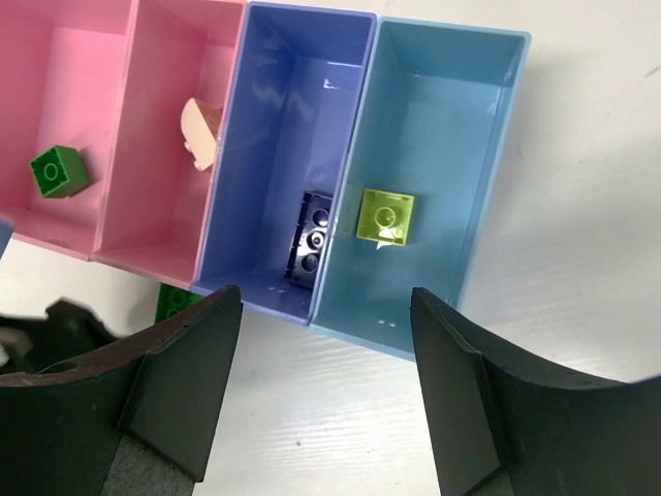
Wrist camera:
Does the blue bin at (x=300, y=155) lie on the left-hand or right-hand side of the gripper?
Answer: Left
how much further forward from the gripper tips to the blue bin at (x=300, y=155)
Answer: 0.155 metres
